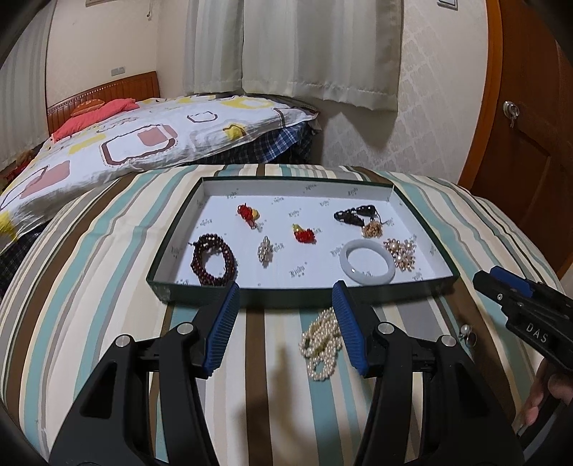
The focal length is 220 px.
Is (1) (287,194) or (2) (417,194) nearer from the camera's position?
(1) (287,194)

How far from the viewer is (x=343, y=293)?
0.105 metres

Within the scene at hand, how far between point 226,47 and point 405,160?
1160 mm

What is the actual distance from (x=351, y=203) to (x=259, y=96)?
3.425 feet

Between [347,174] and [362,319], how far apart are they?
39.0 centimetres

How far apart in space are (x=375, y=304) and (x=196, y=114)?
0.889 m

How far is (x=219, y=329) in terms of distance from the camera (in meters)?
0.081

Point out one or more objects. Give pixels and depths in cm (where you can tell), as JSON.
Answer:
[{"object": "dark red bead bracelet", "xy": [214, 259]}, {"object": "bed", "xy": [125, 140], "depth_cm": 53.5}, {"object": "white bangle", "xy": [367, 262]}, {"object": "pearl necklace", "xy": [322, 345]}, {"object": "dark green tray", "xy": [303, 296], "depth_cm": 18.3}]

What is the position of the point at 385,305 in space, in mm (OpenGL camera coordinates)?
(103, -77, -205)

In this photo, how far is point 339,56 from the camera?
69.4 centimetres

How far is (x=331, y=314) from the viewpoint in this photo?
0.604 feet

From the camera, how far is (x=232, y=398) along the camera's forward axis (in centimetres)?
13.0

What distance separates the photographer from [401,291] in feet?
0.633

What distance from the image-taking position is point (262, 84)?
3.191 ft

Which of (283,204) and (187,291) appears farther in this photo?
(283,204)

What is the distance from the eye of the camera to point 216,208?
1.057 feet

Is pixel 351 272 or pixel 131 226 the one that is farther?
pixel 131 226

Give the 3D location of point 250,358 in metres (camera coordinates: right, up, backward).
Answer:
(-0.030, -0.105, -0.160)
